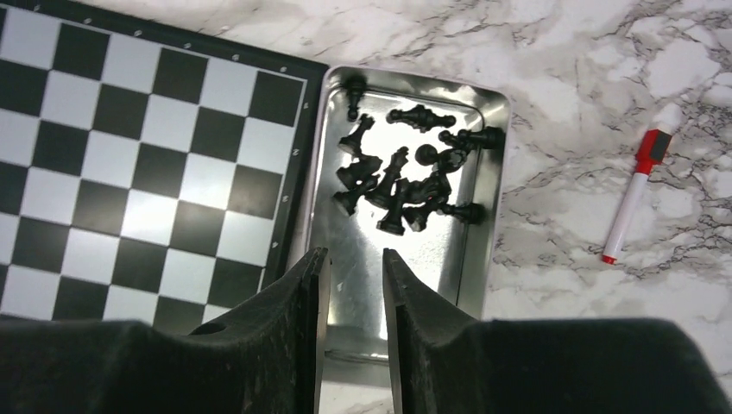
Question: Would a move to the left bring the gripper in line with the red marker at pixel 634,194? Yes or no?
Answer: no

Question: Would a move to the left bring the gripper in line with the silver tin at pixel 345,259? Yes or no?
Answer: yes

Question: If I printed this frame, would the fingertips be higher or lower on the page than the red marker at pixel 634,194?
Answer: lower

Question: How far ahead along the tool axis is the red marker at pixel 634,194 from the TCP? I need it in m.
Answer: 0.104 m

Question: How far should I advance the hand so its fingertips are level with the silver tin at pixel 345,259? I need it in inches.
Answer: 2.5 in

